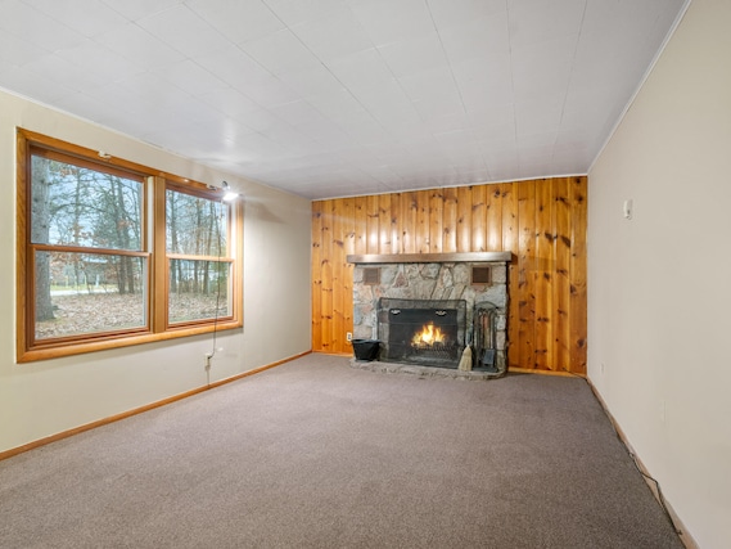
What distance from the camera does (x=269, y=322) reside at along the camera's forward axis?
471cm

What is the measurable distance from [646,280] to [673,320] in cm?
45

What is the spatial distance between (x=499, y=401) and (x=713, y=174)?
2.53 metres

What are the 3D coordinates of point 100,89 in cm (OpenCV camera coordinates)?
(-165, -115, 233)

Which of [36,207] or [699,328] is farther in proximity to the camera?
[36,207]

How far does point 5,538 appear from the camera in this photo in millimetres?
1654

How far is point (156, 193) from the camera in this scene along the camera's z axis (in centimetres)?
336

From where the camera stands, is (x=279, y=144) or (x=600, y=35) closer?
(x=600, y=35)

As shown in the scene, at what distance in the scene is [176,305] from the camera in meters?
3.63

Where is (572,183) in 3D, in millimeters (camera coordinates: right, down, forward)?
(2327, -1027, 4279)

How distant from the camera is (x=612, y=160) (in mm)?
3021

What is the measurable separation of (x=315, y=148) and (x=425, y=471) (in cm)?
270

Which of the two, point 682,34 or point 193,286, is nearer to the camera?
point 682,34

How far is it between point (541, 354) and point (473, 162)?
234 centimetres

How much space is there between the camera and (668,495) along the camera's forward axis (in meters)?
1.85

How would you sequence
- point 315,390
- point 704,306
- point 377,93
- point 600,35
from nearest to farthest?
point 704,306 < point 600,35 < point 377,93 < point 315,390

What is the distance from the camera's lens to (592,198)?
3.91 meters

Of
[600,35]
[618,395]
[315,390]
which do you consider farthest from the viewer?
[315,390]

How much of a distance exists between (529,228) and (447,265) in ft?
3.40

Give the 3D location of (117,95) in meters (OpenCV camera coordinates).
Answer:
(-1.60, -1.15, 2.41)

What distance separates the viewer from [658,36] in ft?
6.01

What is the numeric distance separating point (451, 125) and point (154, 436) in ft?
10.4

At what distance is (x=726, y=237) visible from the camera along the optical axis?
1.33 m
